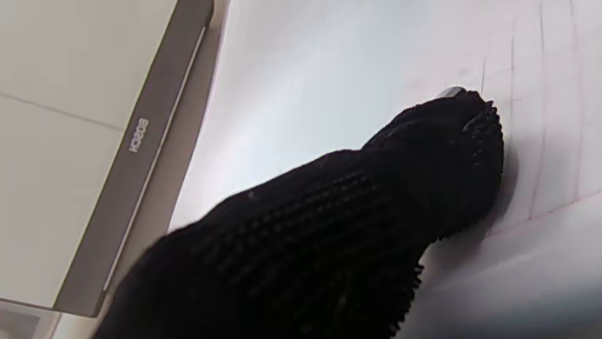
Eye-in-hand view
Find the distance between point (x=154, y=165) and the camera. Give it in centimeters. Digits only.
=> 65.3
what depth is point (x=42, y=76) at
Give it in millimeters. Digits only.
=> 652
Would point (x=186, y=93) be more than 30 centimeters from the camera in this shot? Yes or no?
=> yes
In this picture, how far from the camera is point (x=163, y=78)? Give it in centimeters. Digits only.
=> 68.7
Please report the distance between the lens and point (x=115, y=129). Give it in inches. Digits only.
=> 25.6
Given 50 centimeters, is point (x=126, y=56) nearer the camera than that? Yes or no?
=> no
